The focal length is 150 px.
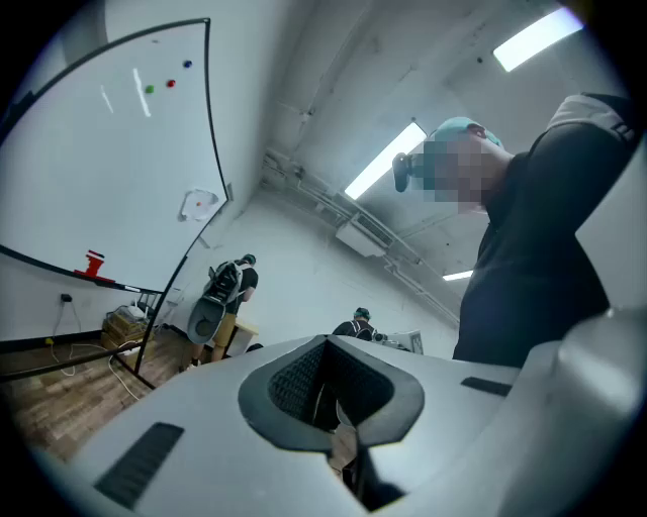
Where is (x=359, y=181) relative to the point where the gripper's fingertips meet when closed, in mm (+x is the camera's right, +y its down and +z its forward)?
(464, -1070, 1699)

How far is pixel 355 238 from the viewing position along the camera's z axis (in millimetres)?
2789

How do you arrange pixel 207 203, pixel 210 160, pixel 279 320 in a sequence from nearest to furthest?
1. pixel 210 160
2. pixel 207 203
3. pixel 279 320

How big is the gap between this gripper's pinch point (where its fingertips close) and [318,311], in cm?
257.4

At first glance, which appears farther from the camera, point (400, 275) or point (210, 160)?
point (400, 275)

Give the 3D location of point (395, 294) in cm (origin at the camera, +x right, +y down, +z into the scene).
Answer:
(169.4, 80.5, 329.3)

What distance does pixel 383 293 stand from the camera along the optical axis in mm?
3165

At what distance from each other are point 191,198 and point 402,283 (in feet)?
13.189

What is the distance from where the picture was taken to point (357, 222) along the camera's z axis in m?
2.549

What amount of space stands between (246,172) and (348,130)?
150.3 cm

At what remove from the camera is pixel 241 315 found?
205.9 cm

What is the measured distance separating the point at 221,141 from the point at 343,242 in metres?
2.583

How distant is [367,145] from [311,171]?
3.135 feet

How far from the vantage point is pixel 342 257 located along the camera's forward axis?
9.873ft

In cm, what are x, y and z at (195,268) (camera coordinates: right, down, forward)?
(-196.4, 12.9, 195.7)

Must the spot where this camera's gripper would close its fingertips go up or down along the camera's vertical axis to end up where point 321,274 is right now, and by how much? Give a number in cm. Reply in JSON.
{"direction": "down", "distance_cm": 20.9}

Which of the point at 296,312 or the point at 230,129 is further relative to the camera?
the point at 296,312

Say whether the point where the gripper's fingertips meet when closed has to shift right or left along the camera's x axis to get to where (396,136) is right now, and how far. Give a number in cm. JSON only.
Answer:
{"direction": "right", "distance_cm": 69.9}

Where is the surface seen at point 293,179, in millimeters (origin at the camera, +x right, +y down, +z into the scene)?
(-502, -1399, 2432)

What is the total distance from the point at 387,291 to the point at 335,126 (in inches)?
125.11

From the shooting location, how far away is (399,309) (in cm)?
320.6

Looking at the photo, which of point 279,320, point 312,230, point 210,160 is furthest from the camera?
point 312,230

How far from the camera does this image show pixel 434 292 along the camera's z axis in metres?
3.491

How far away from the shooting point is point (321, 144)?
1759mm

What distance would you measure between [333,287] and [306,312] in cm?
66.5

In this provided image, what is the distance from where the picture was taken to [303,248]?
108.01 inches

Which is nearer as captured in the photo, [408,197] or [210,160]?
[210,160]
